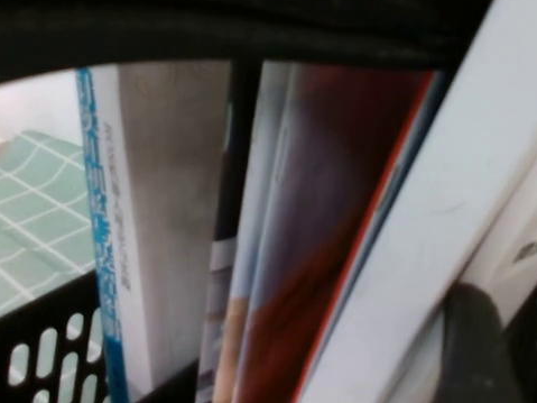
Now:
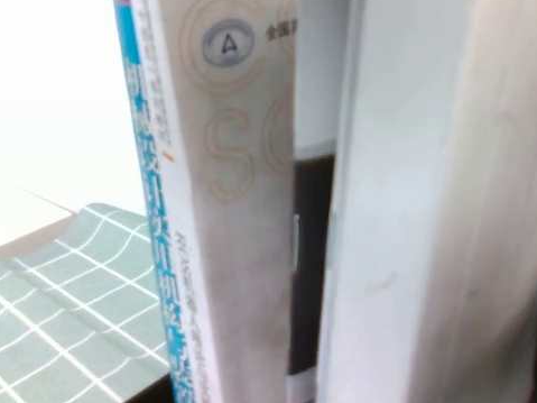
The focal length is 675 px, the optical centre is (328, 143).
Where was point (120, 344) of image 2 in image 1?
[49, 260]
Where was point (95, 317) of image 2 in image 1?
[26, 235]
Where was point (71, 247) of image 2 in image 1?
[4, 171]
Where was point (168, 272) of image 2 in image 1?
[97, 165]
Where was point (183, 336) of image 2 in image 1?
[108, 224]
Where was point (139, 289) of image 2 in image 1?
[71, 212]
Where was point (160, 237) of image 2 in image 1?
[91, 133]
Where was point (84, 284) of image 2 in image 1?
[16, 205]
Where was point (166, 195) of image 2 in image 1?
[98, 91]
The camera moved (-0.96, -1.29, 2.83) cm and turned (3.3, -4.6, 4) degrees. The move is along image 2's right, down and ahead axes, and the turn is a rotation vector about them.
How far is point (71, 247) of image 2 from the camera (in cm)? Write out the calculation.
Same point in image 1: (4, 171)
Lens distortion: small
Corrected for the turn = (4, 171) rotated by (-3.3, 4.6, -4) degrees = (71, 229)
Parallax in y = 229 - 247 = -18 px
Pixels from centre = 229 - 143 = 86 px
Depth = (focal length · move down - pixels from centre · move ahead) / parallax = (675 · (-1.29) - 86 · 2.83) / (-18) = (-870.75 - 243.38) / (-18) = -1114.13 / (-18) = 61.9 cm
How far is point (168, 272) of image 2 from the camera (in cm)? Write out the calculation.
Same point in image 1: (97, 165)
Lens distortion: small
Corrected for the turn = (97, 165) rotated by (-3.3, 4.6, -4) degrees = (159, 217)
Parallax in y = 217 - 272 = -55 px
Pixels from centre = 217 - 143 = 74 px
Depth = (focal length · move down - pixels from centre · move ahead) / parallax = (675 · (-1.29) - 74 · 2.83) / (-55) = (-870.75 - 209.42) / (-55) = -1080.17 / (-55) = 19.6 cm
